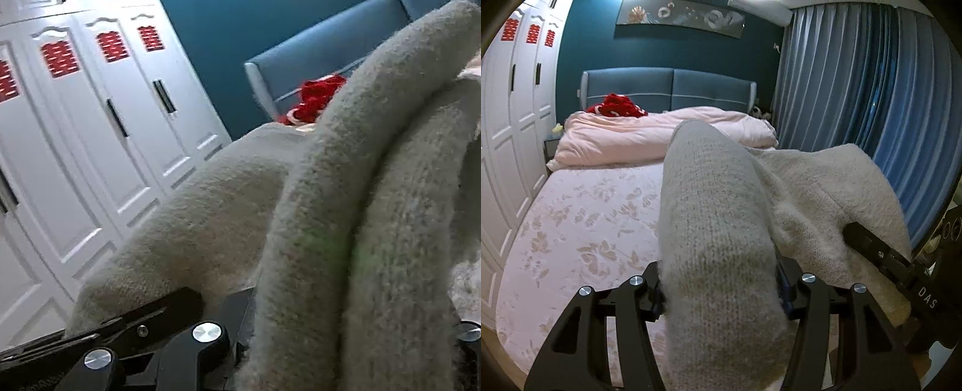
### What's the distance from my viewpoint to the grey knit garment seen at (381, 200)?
approx. 75 millimetres

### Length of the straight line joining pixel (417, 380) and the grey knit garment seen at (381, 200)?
approx. 39 millimetres

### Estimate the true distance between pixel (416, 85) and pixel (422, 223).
approx. 36 millimetres

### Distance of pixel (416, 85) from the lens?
approx. 80 millimetres

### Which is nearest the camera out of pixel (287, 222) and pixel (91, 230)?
pixel (287, 222)

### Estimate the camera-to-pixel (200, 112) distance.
approx. 2304 millimetres

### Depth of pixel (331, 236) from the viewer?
approx. 76 millimetres

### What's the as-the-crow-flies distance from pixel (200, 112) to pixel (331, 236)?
approx. 2306 millimetres

